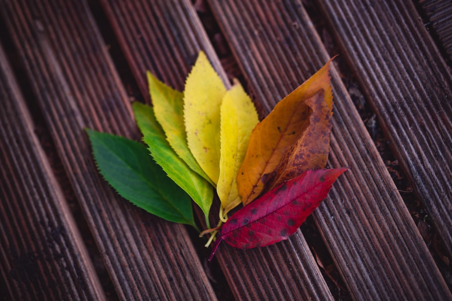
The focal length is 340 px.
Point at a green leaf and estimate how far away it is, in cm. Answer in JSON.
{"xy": [172, 159], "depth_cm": 26.4}
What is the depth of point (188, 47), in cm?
29.1
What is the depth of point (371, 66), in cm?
27.3
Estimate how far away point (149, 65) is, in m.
0.293
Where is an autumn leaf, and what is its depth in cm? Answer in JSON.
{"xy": [284, 137], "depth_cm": 24.7}
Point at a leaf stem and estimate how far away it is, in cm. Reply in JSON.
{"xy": [213, 234], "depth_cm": 26.4}
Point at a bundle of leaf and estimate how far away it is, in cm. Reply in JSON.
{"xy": [226, 156], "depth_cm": 25.4}
